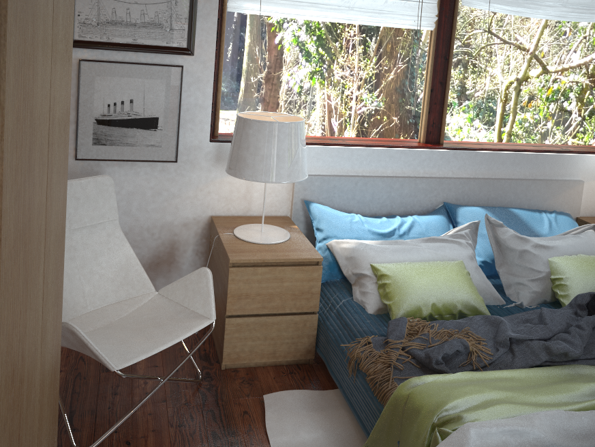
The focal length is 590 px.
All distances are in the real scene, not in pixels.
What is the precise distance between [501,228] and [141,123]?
193cm

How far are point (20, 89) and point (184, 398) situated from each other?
2015 mm

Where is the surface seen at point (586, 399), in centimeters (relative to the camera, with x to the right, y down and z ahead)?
(97, 57, 219)

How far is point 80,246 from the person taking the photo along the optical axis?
2613mm

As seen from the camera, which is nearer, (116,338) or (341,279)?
(116,338)

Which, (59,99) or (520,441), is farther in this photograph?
(520,441)

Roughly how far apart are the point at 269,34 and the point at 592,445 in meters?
2.28

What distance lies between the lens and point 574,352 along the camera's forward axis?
2.36 m

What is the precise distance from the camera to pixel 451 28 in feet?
11.2

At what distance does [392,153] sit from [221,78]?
106 centimetres

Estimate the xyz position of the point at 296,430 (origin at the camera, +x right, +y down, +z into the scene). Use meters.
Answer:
(-0.01, 0.76, 2.44)

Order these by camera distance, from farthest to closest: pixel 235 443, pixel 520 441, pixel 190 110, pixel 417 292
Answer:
pixel 190 110 → pixel 417 292 → pixel 235 443 → pixel 520 441

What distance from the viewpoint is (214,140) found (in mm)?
3119

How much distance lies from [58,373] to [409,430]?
3.62 feet

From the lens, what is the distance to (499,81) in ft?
11.8

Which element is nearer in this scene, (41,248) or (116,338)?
(41,248)

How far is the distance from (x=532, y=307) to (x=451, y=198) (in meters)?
0.79

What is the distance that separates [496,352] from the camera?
94.4 inches

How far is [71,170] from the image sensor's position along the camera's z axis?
2.95 metres

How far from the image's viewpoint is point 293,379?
281 cm

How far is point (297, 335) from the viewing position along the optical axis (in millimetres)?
2851

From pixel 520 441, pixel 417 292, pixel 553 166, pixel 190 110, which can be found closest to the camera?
pixel 520 441

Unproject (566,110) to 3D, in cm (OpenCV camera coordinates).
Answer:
(172, -72, 379)
